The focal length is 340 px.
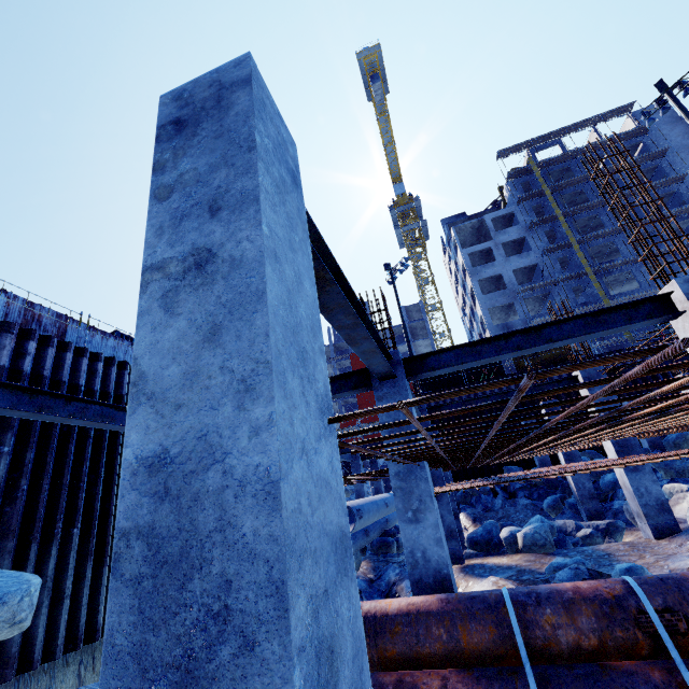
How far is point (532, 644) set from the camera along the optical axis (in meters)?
3.54

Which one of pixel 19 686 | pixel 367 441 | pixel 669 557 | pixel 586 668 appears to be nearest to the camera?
pixel 367 441

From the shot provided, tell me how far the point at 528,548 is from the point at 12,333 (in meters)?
14.5

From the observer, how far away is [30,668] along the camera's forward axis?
4770mm

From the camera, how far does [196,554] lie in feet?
3.33

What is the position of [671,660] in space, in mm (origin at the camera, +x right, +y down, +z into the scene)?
(3084, 2983, 3252)

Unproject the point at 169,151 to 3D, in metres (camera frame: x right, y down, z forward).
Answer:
(-0.91, -1.01, 1.80)

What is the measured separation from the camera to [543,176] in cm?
4372

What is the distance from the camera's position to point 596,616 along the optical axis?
3.48m

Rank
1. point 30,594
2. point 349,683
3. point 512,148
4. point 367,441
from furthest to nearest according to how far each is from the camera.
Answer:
point 512,148, point 30,594, point 367,441, point 349,683

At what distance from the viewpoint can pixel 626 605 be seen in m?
3.47

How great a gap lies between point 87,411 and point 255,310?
6.35m

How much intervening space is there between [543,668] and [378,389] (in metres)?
3.93

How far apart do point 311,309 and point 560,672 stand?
4.37 metres

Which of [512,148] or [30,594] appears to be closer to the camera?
[30,594]

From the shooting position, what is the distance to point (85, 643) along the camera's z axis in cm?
559

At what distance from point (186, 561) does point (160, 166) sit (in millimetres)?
1800

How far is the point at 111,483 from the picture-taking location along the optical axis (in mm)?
10602

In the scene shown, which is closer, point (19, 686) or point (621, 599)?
point (621, 599)

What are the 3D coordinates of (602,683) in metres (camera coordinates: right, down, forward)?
(2.37, 3.12, 3.17)

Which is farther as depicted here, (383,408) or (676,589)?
(676,589)

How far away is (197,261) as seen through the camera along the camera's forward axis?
1.45m

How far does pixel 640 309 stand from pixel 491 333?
35362mm
